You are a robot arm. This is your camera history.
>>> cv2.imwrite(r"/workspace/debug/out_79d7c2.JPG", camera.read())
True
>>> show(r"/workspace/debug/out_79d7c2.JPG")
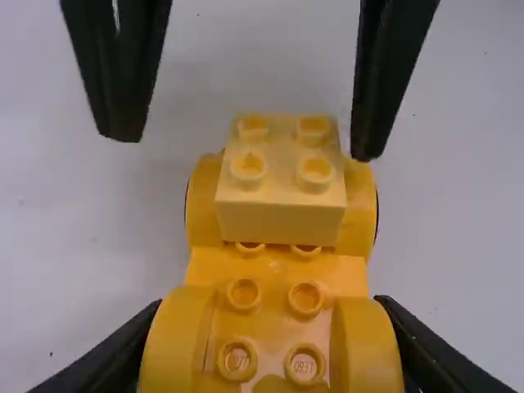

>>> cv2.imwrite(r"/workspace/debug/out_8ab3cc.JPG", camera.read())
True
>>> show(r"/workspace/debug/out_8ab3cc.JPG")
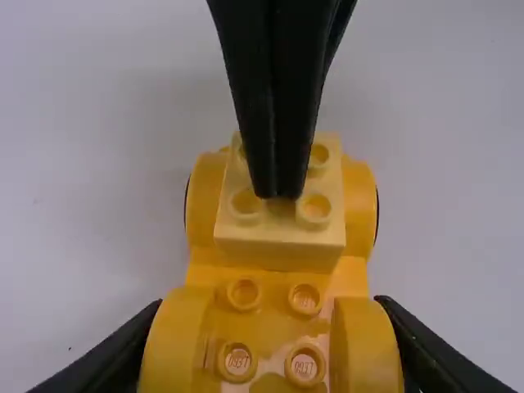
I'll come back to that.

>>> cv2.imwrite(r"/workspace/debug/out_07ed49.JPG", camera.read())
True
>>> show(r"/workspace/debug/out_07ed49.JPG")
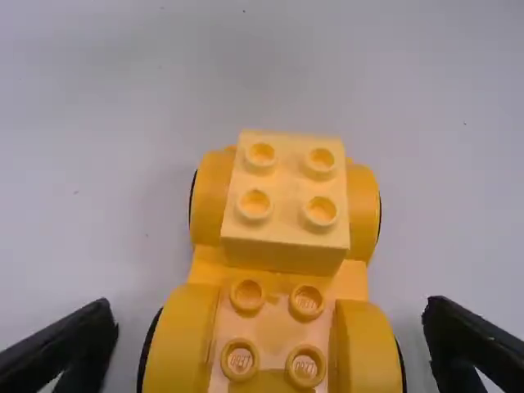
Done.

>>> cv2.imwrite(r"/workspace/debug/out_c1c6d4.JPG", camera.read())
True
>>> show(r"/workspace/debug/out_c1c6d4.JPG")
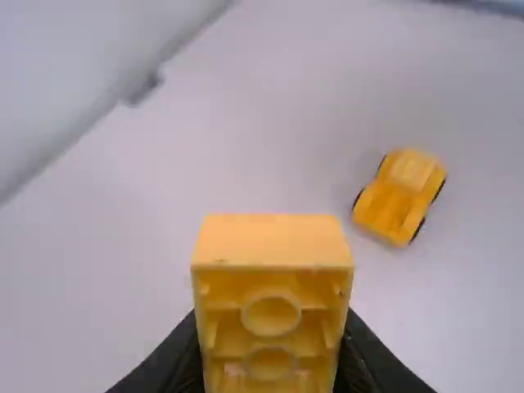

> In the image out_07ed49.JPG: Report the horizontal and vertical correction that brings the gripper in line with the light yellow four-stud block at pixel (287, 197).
The offset is 0.004 m to the right and 0.035 m up.
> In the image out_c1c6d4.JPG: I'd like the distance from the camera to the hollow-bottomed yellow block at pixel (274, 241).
0.073 m, roughly.
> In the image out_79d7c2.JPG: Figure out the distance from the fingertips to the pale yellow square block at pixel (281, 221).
roughly 0.032 m
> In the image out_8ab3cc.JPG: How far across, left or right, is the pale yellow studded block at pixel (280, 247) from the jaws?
Just about 0.002 m to the right.
